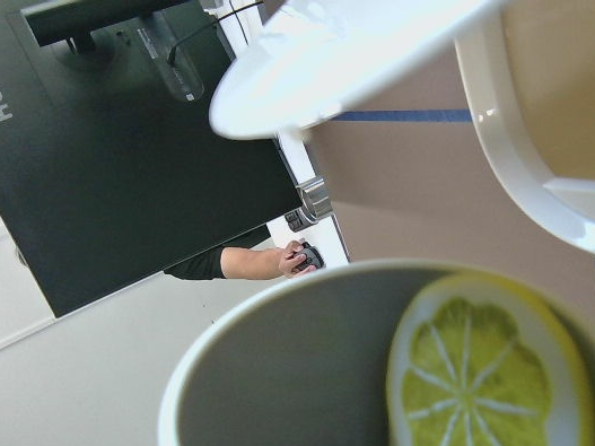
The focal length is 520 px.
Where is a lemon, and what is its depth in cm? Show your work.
Pixel: (492, 401)
Edge pixels: (388, 413), (592, 398)
Size in the image = sqrt((592 - 388)**2 + (413 - 398)**2) = 205 px
True size ~ 4.6 cm
Depth = focal length * true size / size in the image = 520 * 4.6 / 205 = 11.7 cm
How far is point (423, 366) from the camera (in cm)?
11.8
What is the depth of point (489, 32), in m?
0.177
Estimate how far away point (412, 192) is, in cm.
50.8
